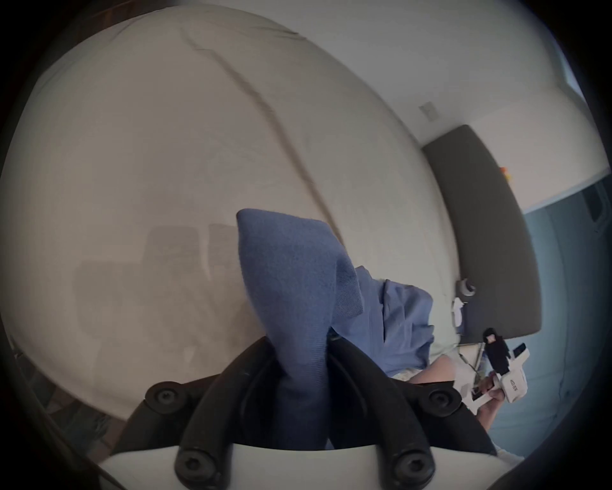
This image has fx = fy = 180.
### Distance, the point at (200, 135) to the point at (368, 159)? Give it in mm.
357 mm

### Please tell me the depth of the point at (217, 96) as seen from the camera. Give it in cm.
18.2 cm

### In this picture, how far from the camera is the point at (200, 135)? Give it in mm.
159 mm

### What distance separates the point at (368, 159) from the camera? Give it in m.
0.382 m

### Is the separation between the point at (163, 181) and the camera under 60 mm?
no

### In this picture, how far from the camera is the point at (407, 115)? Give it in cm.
98.8 cm

